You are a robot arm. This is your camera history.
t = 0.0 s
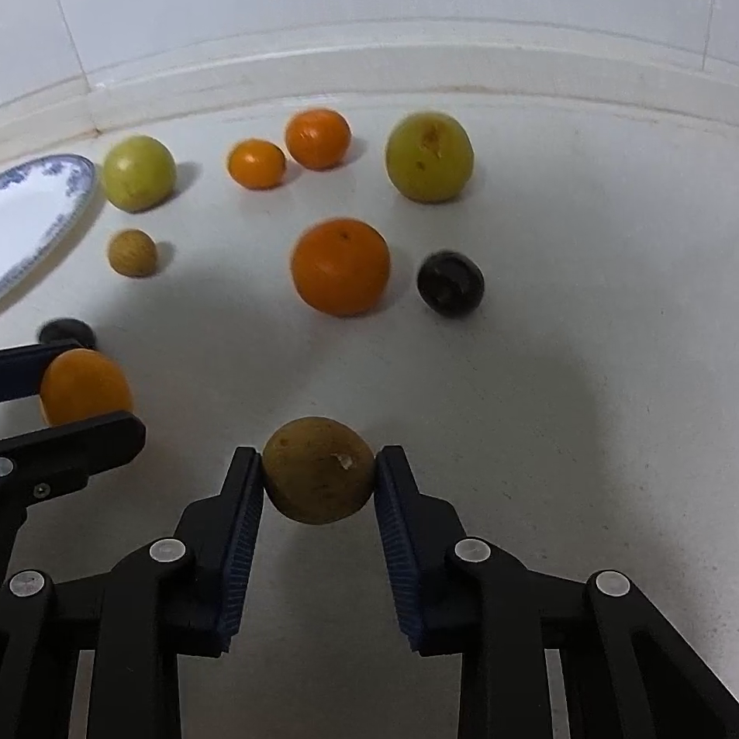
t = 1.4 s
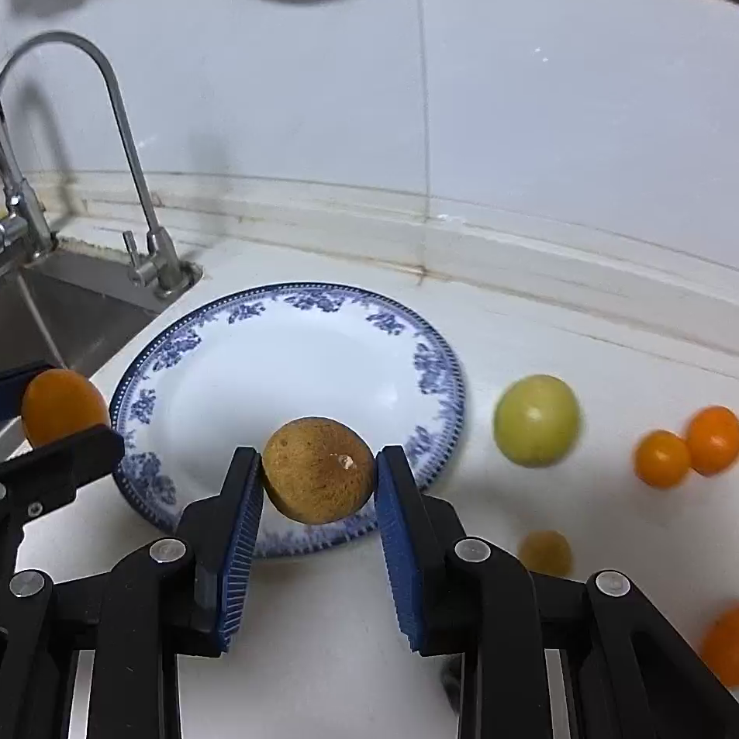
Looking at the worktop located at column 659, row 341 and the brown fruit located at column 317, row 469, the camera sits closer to the brown fruit.
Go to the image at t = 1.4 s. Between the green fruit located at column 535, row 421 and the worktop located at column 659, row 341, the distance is 16.7 cm.
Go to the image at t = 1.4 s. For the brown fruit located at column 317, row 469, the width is 2.7 cm.
